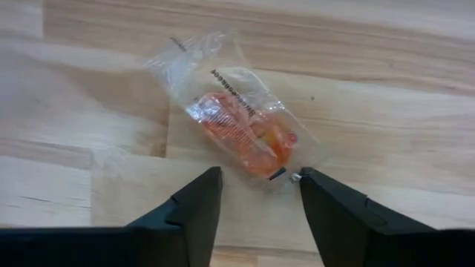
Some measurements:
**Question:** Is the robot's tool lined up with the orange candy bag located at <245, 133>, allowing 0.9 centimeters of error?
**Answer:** No.

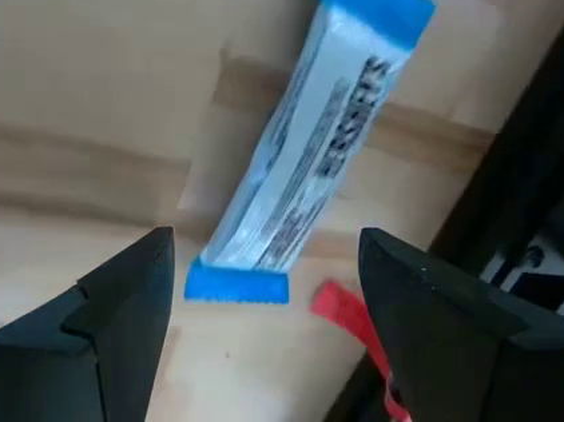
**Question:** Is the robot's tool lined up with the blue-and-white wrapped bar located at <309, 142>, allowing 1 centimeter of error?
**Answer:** No.

